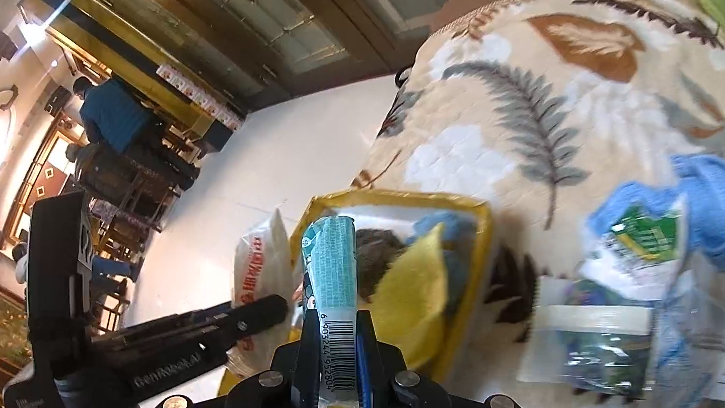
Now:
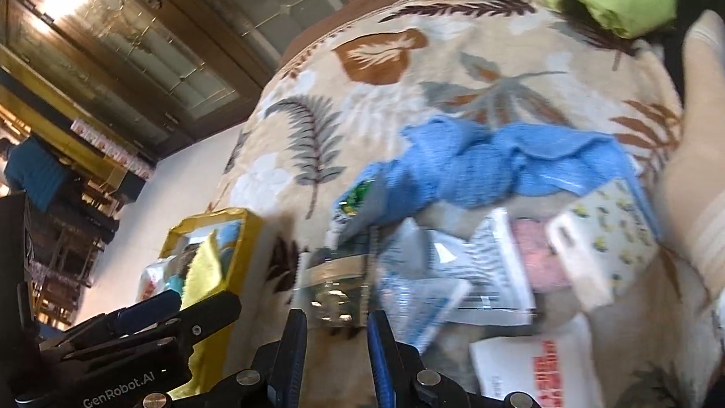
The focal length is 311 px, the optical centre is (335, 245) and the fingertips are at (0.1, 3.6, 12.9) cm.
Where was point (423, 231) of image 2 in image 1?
[695, 288]
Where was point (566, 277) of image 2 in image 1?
out of view
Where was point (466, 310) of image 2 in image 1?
[719, 385]
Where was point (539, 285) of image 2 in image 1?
out of view
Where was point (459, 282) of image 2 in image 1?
[723, 356]
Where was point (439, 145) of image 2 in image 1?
out of view
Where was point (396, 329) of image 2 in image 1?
[670, 403]
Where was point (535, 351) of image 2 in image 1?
out of view
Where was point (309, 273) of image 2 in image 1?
[565, 311]
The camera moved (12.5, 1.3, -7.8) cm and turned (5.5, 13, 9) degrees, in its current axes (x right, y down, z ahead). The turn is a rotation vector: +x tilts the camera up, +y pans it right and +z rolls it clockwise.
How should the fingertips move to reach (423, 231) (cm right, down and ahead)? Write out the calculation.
Match in image 1: (695, 288)
Lens distortion: too large to triangulate
Depth: about 20.1 cm
Right of the camera = (x - centre x) * depth / focal length = (423 - 335) * 20.1 / 311 = 5.7 cm
Down from the camera = (y - centre y) * depth / focal length = (231 - 245) * 20.1 / 311 = -0.9 cm
Offset = (right, down, depth) - fingertips = (5.7, -0.9, 20.1) - (0.1, 3.6, 12.9) = (5.6, -4.5, 7.2) cm
Between the fingers? no
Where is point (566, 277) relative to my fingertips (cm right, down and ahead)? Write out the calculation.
Match in image 1: out of view, so can't triangulate
Depth: about 13.3 cm
Right of the camera: about 12.4 cm
Down from the camera: about 1.7 cm
Offset = (right, down, depth) - fingertips = (12.4, 1.7, 13.3) - (0.1, 3.6, 12.9) = (12.3, -1.9, 0.4) cm
Between the fingers? no
